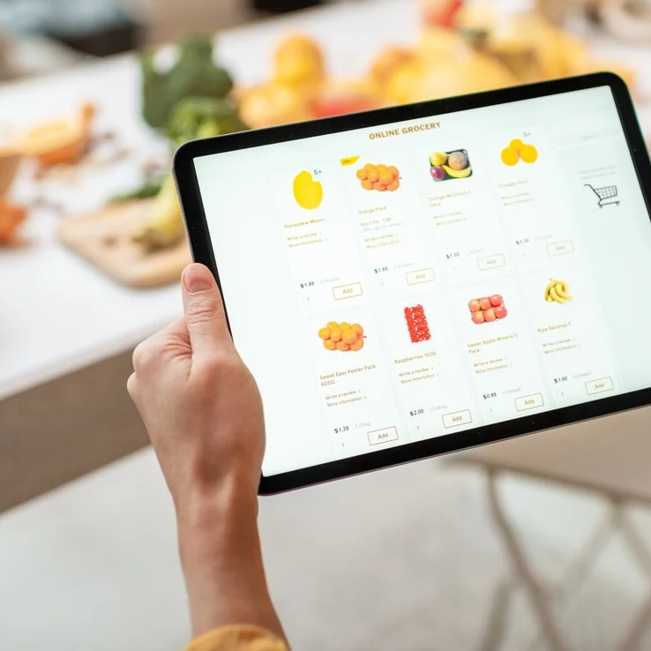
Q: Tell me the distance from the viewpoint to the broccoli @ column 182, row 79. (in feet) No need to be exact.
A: 7 feet
